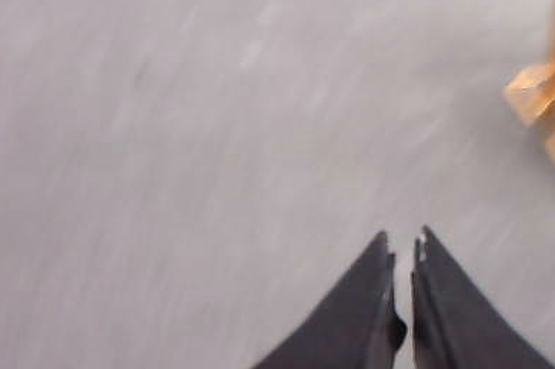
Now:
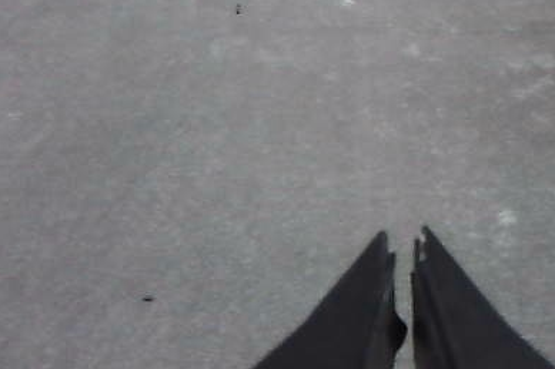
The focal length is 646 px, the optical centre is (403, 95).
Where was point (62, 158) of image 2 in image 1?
out of view
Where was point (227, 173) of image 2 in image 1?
[140, 248]
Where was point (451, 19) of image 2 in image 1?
[350, 66]
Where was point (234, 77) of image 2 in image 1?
[140, 147]
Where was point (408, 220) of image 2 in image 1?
[320, 274]
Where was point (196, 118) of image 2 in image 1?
[104, 194]
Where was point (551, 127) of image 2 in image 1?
[447, 167]
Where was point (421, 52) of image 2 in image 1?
[324, 102]
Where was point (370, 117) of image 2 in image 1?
[278, 175]
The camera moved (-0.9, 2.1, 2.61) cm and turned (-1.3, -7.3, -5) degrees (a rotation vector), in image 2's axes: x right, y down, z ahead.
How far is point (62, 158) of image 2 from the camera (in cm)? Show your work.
Same point in image 1: out of view, so can't triangulate
Estimated depth ~ 31.5 cm
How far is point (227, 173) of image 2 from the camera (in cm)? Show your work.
Same point in image 1: (140, 248)
Lens distortion: small
Without the rotation = (140, 248) rotated by (1.3, 7.3, 5) degrees = (222, 208)
Parallax in y = 208 - 173 = 35 px
Pixels from centre = 208 - 95 = 113 px
Depth = (focal length * move down - pixels from centre * move ahead) / parallax = (646 * 2.1 - 113 * 2.61) / 35 = (1356.6 - 294.93) / 35 = 1061.67 / 35 = 30.3 cm
